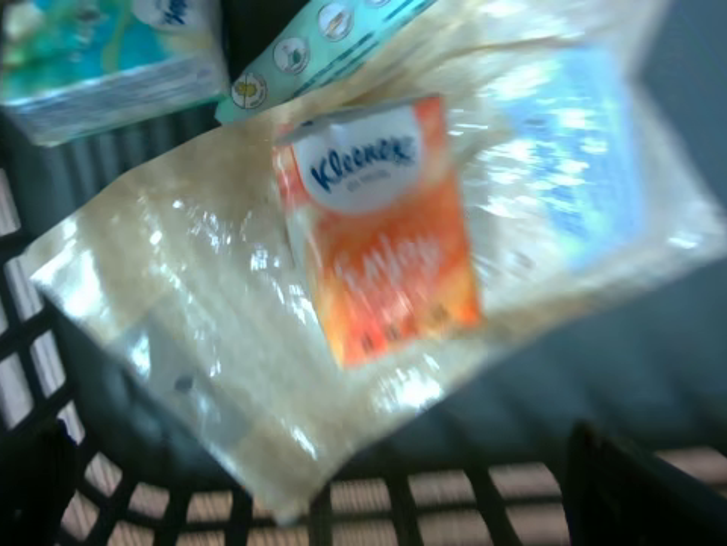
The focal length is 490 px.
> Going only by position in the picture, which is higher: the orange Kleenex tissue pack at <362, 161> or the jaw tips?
The orange Kleenex tissue pack at <362, 161>
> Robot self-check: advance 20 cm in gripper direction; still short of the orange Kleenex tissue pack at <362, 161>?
No
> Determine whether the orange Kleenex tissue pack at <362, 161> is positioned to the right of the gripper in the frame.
Yes
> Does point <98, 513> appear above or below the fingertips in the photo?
Below
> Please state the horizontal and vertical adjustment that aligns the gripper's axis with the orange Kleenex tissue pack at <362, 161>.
Right: 2.0 cm, up: 3.9 cm
